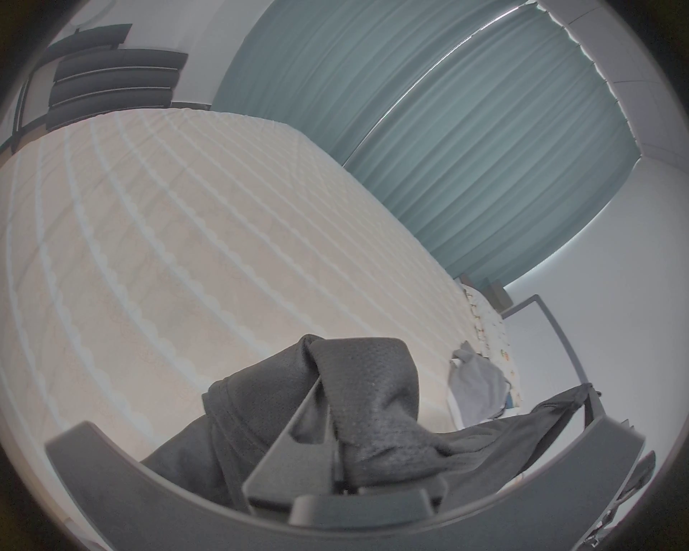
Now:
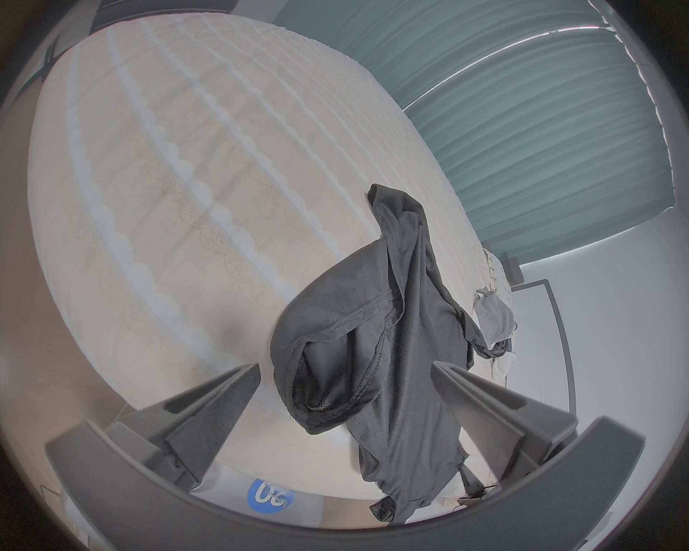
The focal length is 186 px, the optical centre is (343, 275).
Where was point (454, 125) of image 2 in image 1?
[399, 164]
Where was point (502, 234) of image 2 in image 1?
[477, 262]
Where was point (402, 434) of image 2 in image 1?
out of view
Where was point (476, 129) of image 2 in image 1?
[423, 163]
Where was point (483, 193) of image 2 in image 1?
[446, 226]
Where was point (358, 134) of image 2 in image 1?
[226, 229]
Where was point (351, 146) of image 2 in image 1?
[201, 258]
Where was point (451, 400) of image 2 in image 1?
on the gripper
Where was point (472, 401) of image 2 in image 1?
on the gripper
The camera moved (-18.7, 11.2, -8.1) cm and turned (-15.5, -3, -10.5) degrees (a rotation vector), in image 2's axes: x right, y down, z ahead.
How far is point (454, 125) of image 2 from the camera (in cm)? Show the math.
Match in image 1: (399, 164)
Lens distortion: too large to triangulate
Depth ≈ 101.1 cm
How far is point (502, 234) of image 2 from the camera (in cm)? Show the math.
Match in image 1: (477, 262)
Lens distortion: too large to triangulate
Depth ≈ 134.7 cm
